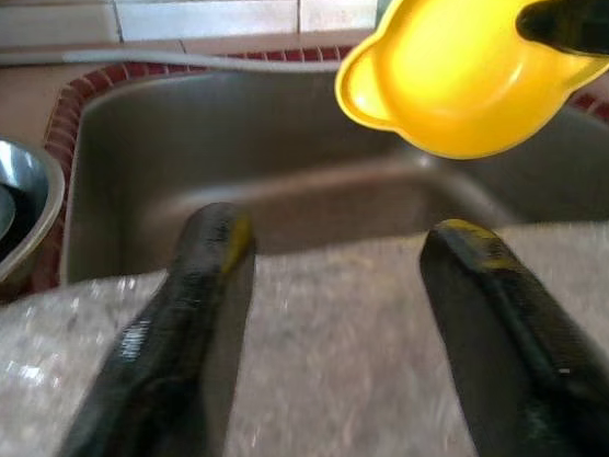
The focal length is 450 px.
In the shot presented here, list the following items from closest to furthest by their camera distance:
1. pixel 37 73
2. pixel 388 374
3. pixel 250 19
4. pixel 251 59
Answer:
pixel 388 374 < pixel 37 73 < pixel 251 59 < pixel 250 19

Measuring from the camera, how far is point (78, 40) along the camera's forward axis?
16.92 inches

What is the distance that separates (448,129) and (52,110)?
0.273m

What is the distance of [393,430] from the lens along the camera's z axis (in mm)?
108

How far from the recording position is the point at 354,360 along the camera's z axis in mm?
118

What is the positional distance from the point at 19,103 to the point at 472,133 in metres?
0.314

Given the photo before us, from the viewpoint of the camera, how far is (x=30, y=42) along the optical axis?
1.368 feet

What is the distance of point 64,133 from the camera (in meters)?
0.292

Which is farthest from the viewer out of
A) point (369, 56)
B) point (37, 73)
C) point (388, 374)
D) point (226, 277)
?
point (37, 73)

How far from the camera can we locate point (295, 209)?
1.566 ft

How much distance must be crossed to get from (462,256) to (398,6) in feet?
0.574

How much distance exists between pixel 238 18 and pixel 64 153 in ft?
0.909

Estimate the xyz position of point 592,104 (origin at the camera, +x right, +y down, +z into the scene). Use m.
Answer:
(0.250, -0.108, 0.375)

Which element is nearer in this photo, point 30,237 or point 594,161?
point 30,237

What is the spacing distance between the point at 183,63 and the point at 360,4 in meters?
0.237

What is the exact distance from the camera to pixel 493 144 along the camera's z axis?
0.780ft

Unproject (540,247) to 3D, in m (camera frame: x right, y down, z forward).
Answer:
(0.089, 0.007, 0.164)

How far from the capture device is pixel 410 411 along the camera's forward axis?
0.111 metres

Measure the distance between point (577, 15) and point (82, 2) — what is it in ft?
1.369

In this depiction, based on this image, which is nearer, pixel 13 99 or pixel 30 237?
pixel 30 237

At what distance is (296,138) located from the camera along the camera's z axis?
46.6cm

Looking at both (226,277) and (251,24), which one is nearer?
(226,277)

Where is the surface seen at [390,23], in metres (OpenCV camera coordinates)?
(0.043, -0.103, 0.219)
